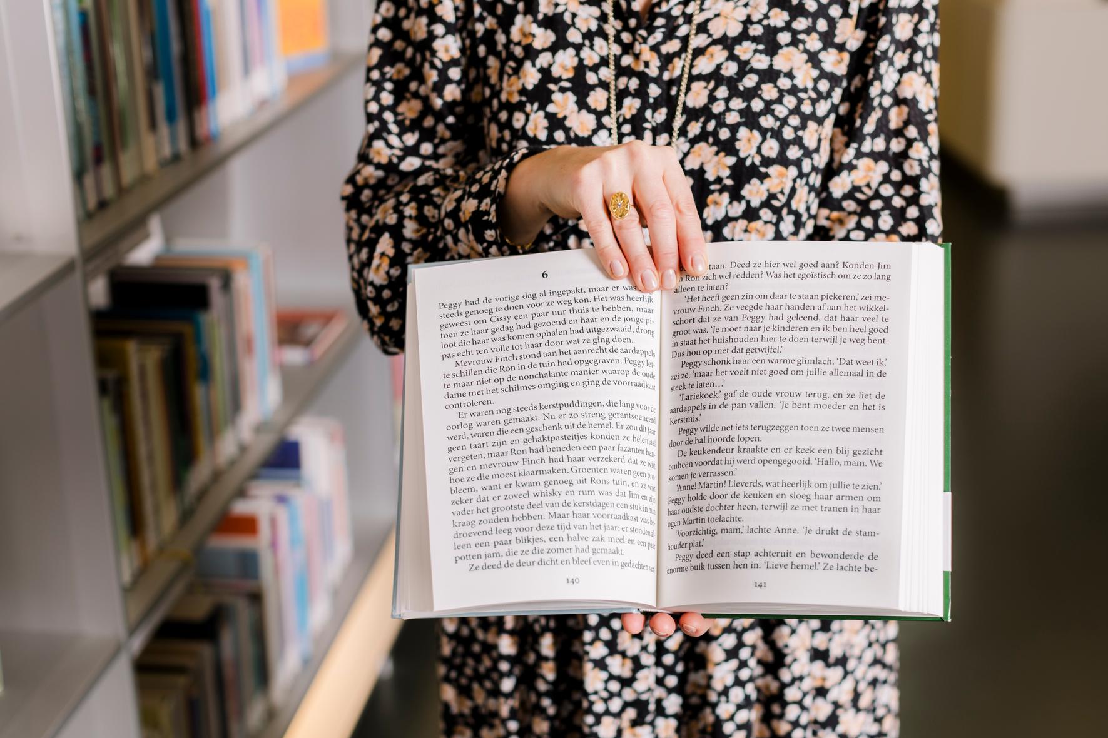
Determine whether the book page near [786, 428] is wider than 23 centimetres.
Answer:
no
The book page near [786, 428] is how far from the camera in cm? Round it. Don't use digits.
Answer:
one hundred two centimetres
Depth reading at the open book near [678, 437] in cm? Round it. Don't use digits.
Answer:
one hundred three centimetres
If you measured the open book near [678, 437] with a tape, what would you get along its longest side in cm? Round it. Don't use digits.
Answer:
thirty centimetres
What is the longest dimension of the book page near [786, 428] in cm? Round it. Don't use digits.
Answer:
twenty-one centimetres
